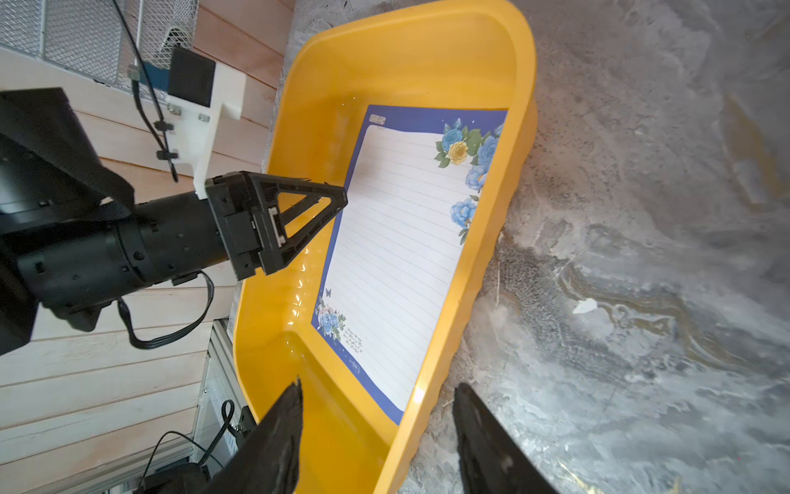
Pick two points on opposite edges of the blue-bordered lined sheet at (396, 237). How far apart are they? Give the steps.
Physical size ≈ 24.5 cm
Edges: (354, 374), (437, 109)
Size in pixels = √((437 − 354)² + (374 − 109)²) = 278 px
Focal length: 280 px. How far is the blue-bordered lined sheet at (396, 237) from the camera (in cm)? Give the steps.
Distance = focal length × physical size / size in pixels = 280 × 24.5 / 278 = 24.7 cm
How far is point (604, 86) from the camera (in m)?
0.161
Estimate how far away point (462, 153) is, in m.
0.217
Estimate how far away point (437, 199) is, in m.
0.229
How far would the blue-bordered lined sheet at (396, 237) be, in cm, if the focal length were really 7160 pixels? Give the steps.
Distance = focal length × physical size / size in pixels = 7160 × 24.5 / 278 = 631.0 cm
